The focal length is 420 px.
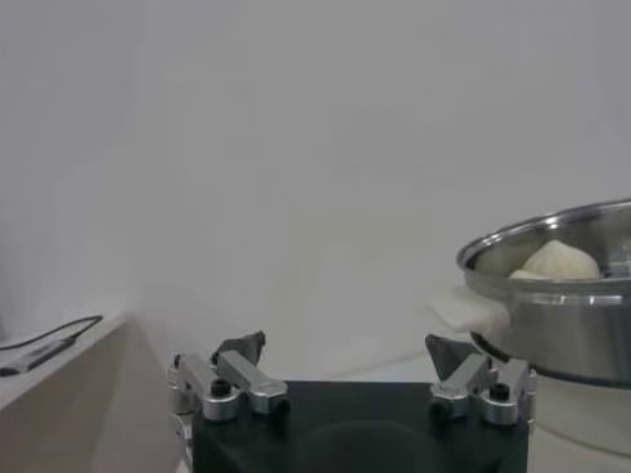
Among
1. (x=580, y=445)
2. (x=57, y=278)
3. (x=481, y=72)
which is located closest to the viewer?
(x=580, y=445)

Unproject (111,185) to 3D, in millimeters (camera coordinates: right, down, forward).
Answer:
(-336, -84, 708)

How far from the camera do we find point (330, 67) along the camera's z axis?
0.676 metres

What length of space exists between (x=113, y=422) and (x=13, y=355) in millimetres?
236

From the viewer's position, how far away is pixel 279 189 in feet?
2.293

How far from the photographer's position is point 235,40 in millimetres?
677

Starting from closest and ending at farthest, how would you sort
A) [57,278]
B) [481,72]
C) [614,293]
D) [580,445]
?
[614,293] < [580,445] < [481,72] < [57,278]

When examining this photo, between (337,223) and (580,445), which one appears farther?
(337,223)

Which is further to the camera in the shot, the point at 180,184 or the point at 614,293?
the point at 180,184

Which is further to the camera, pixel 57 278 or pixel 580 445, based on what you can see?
pixel 57 278

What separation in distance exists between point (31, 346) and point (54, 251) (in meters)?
0.170

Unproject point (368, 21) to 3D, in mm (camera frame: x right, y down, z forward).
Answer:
(84, -341, 666)

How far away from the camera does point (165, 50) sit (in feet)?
2.240

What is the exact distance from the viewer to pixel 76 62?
690 mm

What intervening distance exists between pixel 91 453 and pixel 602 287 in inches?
33.05

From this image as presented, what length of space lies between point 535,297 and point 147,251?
611 mm

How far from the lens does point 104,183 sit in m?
0.708

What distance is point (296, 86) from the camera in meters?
0.681

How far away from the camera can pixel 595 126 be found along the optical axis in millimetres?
671

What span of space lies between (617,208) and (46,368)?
680 millimetres

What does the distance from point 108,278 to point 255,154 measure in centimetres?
32.4

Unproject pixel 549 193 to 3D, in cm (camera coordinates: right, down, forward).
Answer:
(38.9, -7.1, 68.5)

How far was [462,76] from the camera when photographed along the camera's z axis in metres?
0.670
